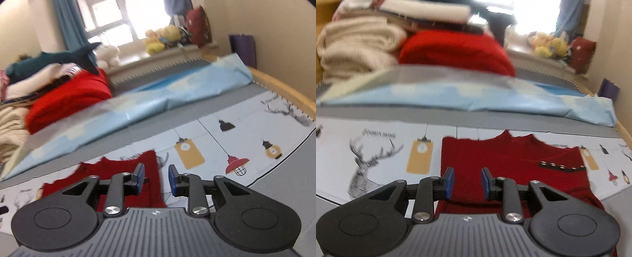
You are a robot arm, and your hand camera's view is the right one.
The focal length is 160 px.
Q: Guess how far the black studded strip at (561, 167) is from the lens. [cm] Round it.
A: The black studded strip at (561, 167) sits about 41 cm away.
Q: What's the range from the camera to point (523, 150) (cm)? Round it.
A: Depth: 46 cm.
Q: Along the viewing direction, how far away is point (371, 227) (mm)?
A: About 43 mm from the camera.
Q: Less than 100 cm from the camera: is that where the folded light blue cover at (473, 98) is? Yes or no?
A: yes
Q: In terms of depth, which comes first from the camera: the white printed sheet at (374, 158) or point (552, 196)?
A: Pretty sure it's point (552, 196).
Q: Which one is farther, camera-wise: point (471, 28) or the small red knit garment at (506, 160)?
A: Farther: point (471, 28)
